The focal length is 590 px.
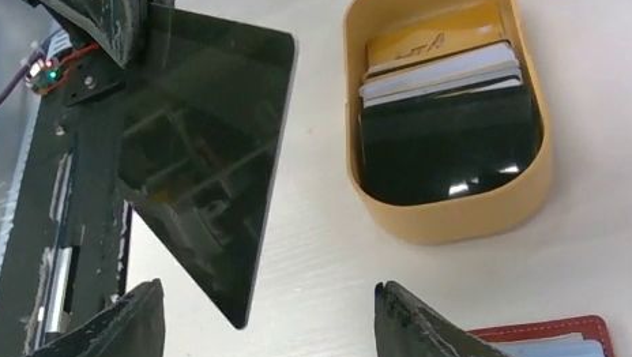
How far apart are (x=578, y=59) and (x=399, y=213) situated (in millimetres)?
153

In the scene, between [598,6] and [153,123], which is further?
[598,6]

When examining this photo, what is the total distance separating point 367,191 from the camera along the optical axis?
0.320 m

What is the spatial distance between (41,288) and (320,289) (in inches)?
8.55

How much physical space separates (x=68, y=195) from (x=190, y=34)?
36.9 centimetres

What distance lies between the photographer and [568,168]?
31.9cm

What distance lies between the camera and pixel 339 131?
395 millimetres

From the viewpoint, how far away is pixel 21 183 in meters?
0.492

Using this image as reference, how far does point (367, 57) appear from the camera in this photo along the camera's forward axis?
1.332 ft

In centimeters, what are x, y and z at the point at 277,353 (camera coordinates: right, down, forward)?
(-2.1, 9.6, 31.5)

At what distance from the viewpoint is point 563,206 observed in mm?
307

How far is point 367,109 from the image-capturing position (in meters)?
0.338

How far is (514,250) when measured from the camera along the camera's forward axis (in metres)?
0.302

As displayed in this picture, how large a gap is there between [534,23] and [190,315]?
0.282m

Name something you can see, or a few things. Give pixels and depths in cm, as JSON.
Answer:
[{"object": "tan tray", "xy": [516, 202], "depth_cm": 28.7}]

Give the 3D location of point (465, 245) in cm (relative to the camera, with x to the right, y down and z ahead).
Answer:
(7.8, 3.6, 31.3)

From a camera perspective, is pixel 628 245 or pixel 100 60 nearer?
pixel 628 245

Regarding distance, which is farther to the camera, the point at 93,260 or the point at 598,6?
the point at 93,260
